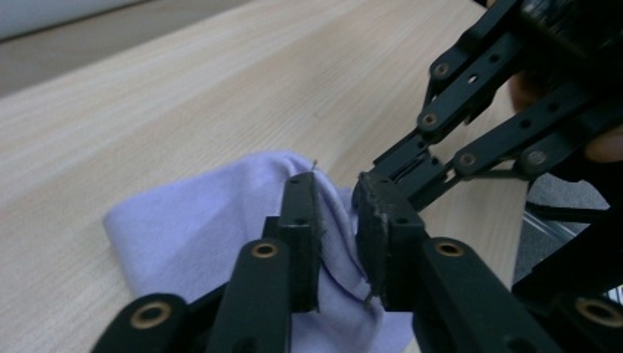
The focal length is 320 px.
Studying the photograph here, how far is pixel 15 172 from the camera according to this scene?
0.391 ft

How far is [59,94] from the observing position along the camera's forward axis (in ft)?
0.471

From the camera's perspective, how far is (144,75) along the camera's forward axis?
0.166m

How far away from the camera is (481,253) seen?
173 mm

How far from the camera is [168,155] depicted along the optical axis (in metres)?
0.145

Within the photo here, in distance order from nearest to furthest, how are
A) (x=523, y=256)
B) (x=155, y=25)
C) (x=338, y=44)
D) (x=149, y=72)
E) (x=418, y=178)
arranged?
(x=418, y=178) < (x=149, y=72) < (x=155, y=25) < (x=338, y=44) < (x=523, y=256)

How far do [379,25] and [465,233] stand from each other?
20.4 cm

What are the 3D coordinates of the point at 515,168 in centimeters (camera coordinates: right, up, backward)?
(7.6, 0.3, -11.8)

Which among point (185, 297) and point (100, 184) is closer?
point (185, 297)

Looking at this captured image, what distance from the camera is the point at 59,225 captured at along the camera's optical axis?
0.114 metres

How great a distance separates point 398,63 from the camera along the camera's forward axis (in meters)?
0.262

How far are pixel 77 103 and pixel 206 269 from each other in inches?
4.17

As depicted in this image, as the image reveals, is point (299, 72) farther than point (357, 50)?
No

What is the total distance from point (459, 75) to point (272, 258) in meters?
0.114

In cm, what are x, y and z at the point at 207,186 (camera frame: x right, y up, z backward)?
(-3.9, -0.4, -12.1)

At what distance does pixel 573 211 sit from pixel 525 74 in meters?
1.381

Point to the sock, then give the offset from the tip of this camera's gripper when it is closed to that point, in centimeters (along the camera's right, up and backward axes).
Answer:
[197, 228], offset (-4.9, -1.1, 0.2)

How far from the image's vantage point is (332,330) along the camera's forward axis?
9.4cm
